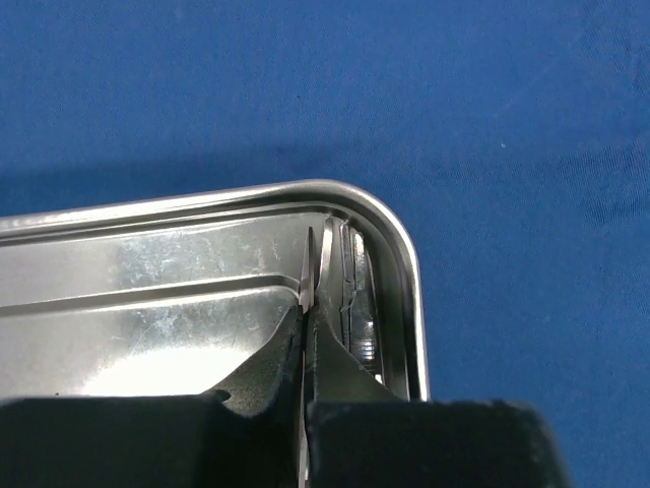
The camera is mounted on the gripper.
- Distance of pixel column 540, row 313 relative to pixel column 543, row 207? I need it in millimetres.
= 42
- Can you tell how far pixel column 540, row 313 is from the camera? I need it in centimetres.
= 15.6
